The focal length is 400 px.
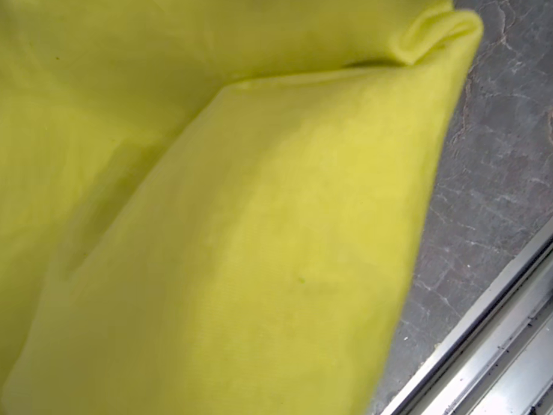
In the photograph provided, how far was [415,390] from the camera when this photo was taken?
0.26 metres

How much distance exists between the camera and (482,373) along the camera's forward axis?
268 millimetres

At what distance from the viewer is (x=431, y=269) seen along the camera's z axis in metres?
0.28

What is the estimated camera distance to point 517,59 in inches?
14.02

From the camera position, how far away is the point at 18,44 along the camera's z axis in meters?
0.13

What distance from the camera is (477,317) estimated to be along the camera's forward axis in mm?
279

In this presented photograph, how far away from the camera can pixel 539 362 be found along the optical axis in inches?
10.84

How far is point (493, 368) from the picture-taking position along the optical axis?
0.886ft

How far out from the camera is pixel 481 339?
275 millimetres
